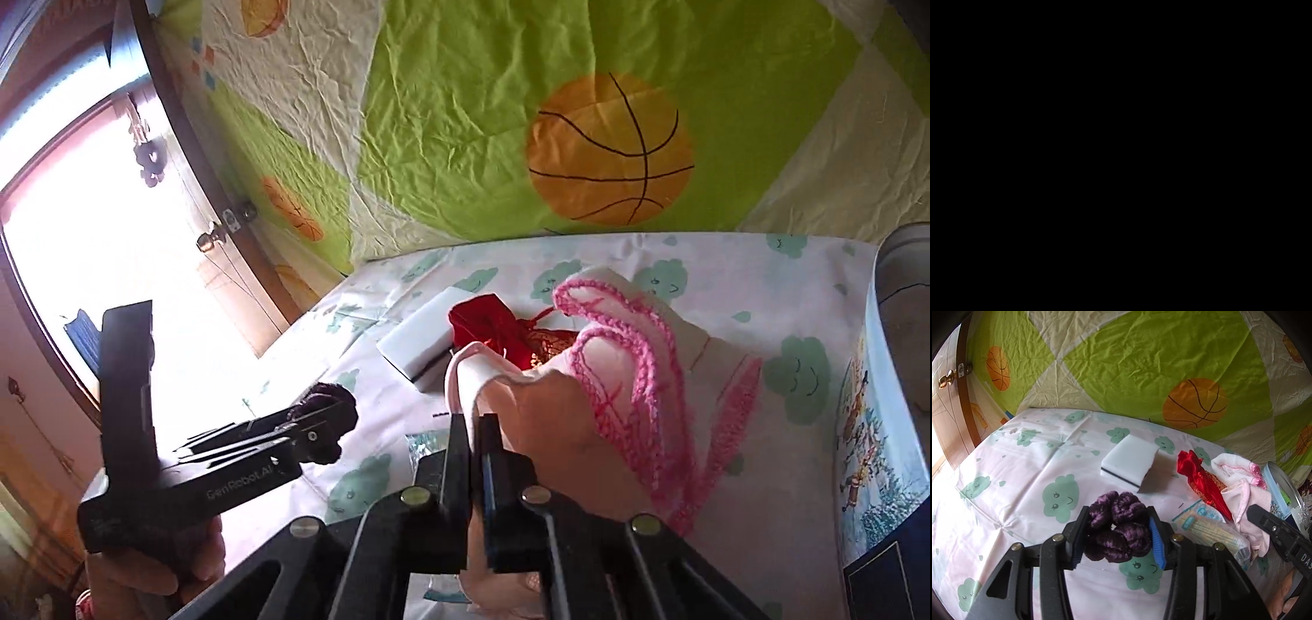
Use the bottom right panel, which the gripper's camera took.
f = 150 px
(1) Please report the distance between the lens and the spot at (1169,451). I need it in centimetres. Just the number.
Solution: 26.9
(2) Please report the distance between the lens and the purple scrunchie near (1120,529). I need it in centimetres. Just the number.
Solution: 9.4
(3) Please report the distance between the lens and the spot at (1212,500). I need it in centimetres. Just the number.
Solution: 15.5
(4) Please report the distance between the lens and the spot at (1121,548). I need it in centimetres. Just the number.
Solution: 8.6
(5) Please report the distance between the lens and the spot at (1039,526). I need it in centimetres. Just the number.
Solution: 13.2
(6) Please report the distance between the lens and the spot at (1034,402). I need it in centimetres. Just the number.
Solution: 32.7
